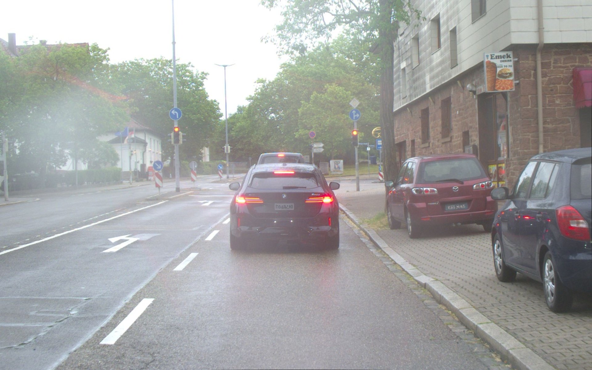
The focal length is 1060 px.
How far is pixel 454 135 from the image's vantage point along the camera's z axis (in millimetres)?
33219

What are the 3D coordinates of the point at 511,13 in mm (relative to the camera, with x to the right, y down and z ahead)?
(4910, -3757, 23864)

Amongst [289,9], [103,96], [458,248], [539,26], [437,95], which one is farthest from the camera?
[103,96]

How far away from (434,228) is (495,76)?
18.4ft

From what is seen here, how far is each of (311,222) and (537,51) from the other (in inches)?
342

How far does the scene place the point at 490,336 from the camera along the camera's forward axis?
9.05 meters

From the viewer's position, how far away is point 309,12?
81.8 feet

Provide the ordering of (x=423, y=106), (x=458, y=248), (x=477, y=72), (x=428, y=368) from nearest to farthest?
(x=428, y=368) < (x=458, y=248) < (x=477, y=72) < (x=423, y=106)

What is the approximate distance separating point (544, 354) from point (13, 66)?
231ft

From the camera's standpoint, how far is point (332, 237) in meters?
17.4

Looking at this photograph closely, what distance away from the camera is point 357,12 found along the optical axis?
24.9 metres

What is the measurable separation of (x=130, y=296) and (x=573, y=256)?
5149 millimetres

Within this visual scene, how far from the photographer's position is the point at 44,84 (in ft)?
243

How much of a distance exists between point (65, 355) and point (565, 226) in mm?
4369

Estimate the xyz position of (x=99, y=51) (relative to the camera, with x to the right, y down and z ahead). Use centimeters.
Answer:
(-1441, -951, 7813)

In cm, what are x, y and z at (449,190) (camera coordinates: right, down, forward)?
(281, 16, 1908)

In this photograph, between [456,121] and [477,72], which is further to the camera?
[456,121]

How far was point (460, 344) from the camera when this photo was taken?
29.2 feet

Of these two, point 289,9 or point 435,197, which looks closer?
point 435,197

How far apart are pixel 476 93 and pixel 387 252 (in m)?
12.0

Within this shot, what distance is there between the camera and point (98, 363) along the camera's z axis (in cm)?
796

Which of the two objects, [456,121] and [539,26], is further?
[456,121]

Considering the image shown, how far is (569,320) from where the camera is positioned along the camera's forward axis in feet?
29.9
